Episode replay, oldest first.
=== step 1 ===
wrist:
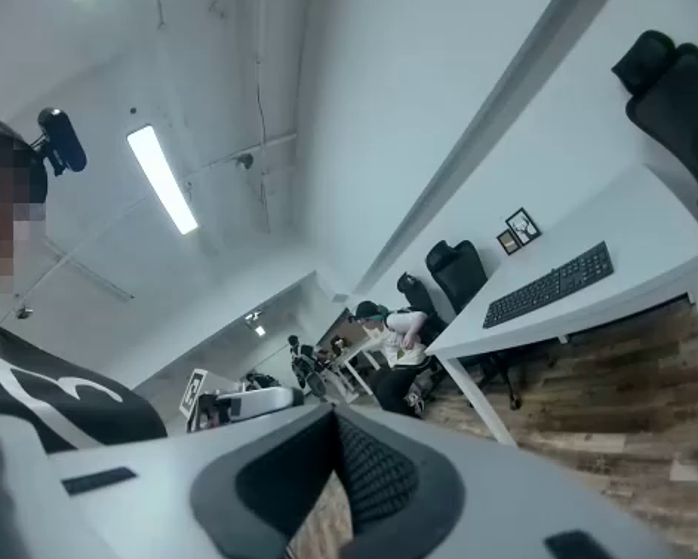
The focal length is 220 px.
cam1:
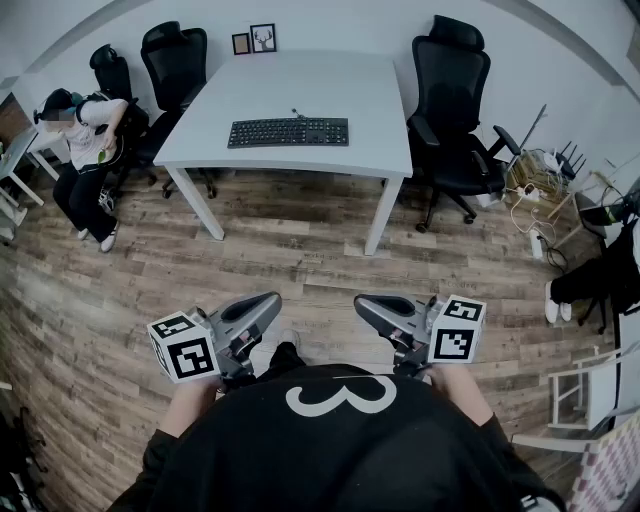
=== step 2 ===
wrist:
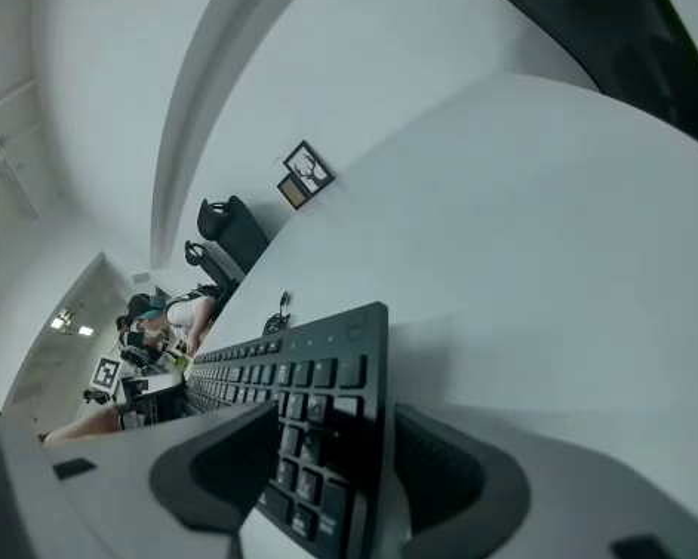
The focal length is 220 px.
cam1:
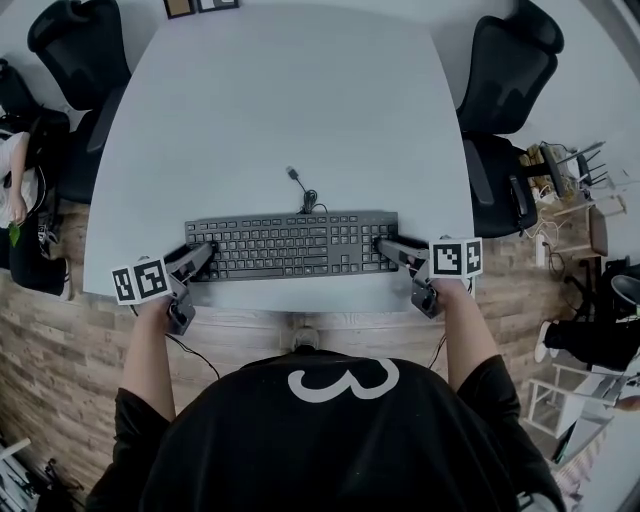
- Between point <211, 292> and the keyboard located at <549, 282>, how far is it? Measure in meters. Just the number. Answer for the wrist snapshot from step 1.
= 3.49
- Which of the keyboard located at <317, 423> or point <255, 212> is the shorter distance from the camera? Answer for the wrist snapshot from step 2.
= keyboard located at <317, 423>
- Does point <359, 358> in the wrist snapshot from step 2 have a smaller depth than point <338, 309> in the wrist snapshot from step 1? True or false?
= true
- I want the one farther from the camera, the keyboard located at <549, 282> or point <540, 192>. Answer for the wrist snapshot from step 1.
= point <540, 192>
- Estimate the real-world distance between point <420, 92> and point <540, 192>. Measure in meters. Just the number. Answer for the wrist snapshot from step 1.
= 0.87
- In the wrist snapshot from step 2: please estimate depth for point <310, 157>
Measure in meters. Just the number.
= 0.84
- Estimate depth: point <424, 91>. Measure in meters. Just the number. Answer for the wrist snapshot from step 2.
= 0.55
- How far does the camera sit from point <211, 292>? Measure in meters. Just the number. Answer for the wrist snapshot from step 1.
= 2.92
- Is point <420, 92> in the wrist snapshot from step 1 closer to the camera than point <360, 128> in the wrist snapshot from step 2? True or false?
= false
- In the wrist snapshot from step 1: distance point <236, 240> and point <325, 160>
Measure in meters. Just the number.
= 1.94
